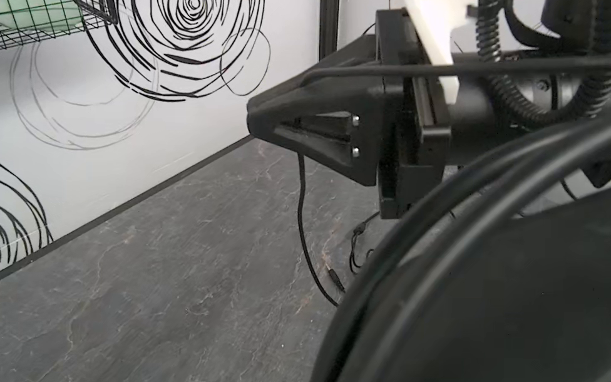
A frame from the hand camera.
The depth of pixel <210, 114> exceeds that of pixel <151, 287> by 226 mm.
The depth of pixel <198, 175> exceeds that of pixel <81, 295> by 191 mm.
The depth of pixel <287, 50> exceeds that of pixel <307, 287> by 312 mm.
